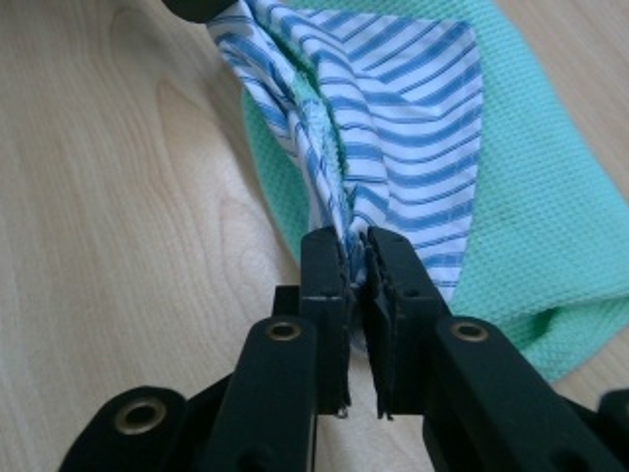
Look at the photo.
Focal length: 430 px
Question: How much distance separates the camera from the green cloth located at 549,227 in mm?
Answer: 125 mm.

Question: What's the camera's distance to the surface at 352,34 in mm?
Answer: 157 mm.

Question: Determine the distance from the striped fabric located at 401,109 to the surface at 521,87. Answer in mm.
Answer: 46 mm.

